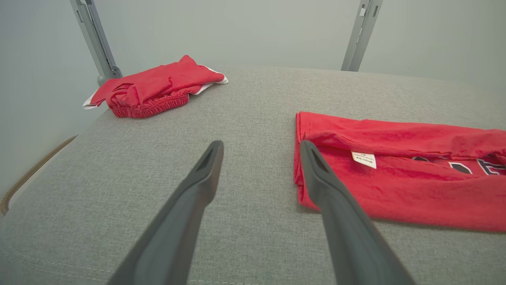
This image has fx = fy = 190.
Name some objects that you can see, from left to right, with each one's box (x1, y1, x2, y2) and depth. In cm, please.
1. red folded shirt: [83, 55, 228, 118], 29.3 cm
2. red folded shirt: [294, 112, 506, 231], 20.8 cm

